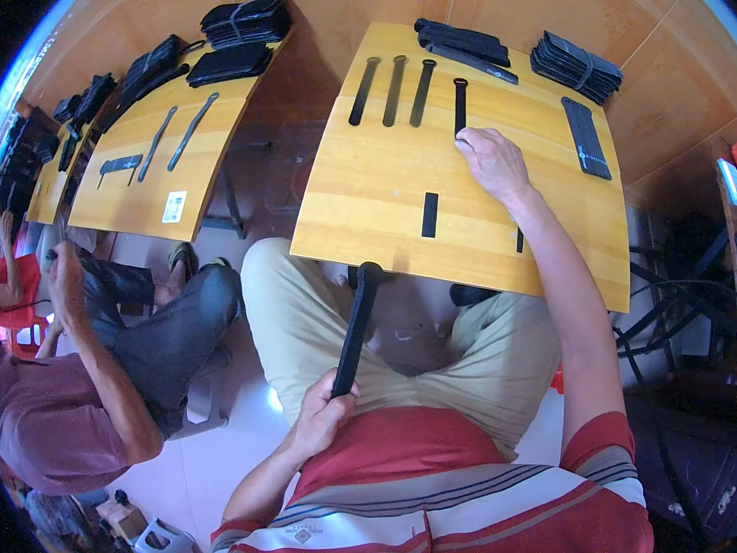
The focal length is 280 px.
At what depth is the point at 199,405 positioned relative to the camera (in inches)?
27.19

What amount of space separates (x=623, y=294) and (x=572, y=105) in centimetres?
42.5

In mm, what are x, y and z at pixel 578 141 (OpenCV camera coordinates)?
(425, -283, 412)

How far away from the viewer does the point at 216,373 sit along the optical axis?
29.95 inches

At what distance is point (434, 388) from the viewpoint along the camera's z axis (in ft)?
1.440

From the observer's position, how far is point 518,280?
1.238 feet

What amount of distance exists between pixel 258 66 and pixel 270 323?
1.719 ft

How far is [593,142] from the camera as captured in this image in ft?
1.334

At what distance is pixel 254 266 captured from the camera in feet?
1.411

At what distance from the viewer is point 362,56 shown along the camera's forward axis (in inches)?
17.98

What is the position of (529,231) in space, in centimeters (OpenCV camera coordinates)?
(21.7, -6.2, 33.6)

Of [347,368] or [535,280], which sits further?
[535,280]

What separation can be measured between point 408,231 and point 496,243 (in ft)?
0.440

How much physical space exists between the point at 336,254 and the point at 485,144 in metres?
0.259

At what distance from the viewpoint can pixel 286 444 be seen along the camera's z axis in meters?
0.307

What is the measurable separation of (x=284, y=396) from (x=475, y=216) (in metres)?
0.410

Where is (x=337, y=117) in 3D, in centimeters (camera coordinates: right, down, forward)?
(-5.7, -27.1, 42.8)

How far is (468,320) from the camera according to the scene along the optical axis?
676 millimetres

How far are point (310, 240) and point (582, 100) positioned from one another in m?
0.683
